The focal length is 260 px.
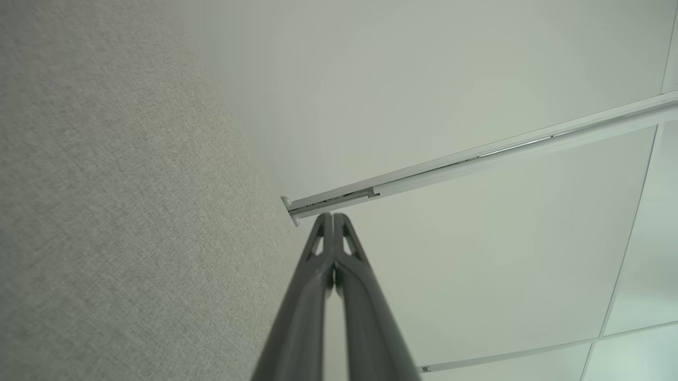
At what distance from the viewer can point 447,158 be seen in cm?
73.5

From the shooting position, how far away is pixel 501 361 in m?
1.229

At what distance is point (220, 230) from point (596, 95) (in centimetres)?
91.7

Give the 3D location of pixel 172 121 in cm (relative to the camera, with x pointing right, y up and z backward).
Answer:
(-14.8, 7.3, -22.3)

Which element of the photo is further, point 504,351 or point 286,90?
point 504,351

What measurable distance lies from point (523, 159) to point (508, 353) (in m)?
1.014

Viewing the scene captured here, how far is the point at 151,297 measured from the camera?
0.521 ft

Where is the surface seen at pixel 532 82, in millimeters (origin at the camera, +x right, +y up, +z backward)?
(476, 304, -628)

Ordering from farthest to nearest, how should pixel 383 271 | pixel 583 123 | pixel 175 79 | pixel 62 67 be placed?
1. pixel 383 271
2. pixel 583 123
3. pixel 175 79
4. pixel 62 67

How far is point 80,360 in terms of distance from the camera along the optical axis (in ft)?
0.379

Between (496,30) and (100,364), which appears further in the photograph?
(496,30)

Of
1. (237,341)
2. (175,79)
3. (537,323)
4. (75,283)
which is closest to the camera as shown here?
(75,283)

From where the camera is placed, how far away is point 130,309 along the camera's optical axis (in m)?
0.144

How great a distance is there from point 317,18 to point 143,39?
18.14 inches

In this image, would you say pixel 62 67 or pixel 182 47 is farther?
pixel 182 47

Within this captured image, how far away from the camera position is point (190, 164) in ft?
0.749

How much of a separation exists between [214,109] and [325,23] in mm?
423

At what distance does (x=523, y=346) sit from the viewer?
1.177 metres

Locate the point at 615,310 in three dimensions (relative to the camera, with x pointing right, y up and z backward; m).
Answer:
(1.154, -0.449, -1.029)

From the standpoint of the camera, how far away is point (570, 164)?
72.8cm

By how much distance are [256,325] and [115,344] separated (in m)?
0.131

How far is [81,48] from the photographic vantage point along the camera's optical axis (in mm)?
159

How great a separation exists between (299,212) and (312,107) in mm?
332
